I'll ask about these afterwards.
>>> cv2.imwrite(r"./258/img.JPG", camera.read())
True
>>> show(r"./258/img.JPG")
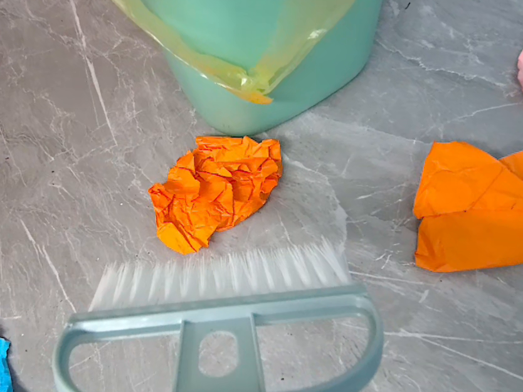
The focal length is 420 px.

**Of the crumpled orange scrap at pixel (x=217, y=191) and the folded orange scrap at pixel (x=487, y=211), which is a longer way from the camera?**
The crumpled orange scrap, I'd say.

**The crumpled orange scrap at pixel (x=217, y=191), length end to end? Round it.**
Around 12 centimeters long.

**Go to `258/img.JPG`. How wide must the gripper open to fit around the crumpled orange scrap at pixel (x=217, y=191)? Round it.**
Approximately 8 centimeters.

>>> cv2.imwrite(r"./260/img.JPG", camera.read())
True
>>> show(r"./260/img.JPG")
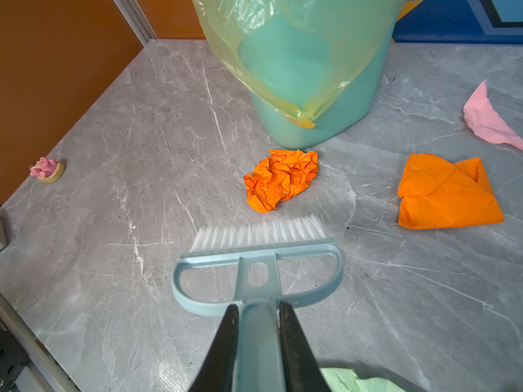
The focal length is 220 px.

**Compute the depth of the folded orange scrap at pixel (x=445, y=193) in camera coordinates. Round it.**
It's about 27 centimeters away.

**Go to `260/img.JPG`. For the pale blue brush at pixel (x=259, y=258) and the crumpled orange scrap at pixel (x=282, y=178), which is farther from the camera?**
The crumpled orange scrap, I'd say.

